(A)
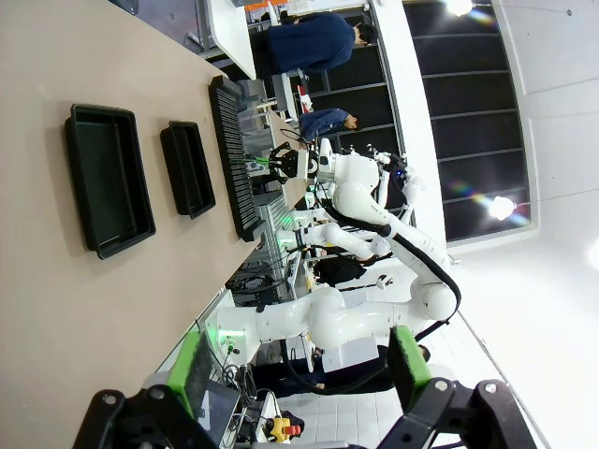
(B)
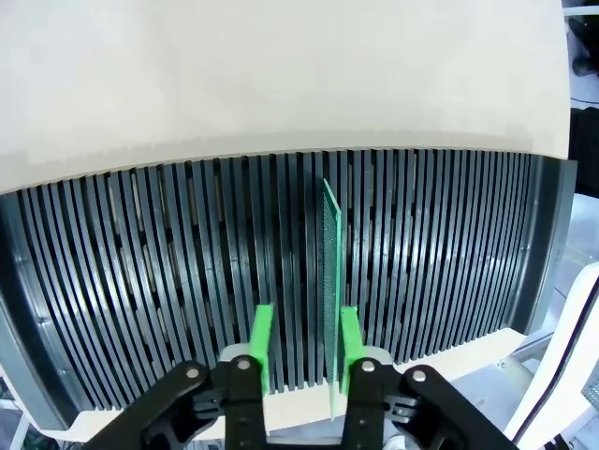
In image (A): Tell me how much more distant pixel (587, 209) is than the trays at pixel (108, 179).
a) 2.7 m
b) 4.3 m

a)

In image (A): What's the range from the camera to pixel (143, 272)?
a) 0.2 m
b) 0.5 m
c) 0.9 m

b)

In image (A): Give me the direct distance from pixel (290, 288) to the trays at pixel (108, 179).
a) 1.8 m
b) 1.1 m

a)

